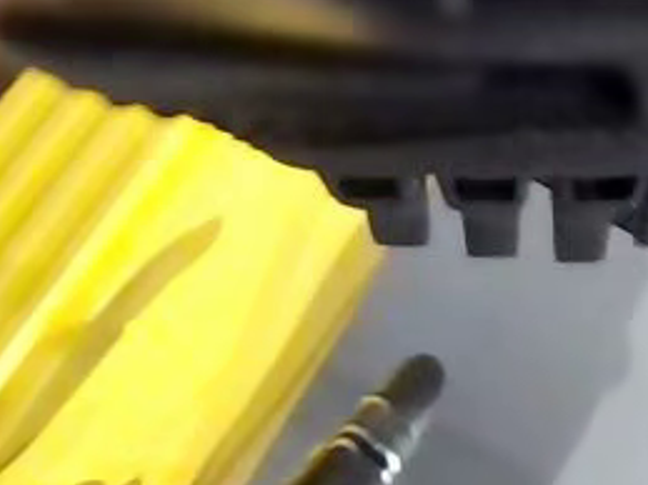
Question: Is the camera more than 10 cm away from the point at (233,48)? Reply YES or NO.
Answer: NO

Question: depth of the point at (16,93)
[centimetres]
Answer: 23.7 cm

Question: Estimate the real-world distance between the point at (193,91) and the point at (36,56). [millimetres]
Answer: 11 mm

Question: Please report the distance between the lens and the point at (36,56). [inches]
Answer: 2.6 in

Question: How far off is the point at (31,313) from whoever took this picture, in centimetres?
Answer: 22.6 cm

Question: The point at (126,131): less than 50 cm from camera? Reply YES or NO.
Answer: YES

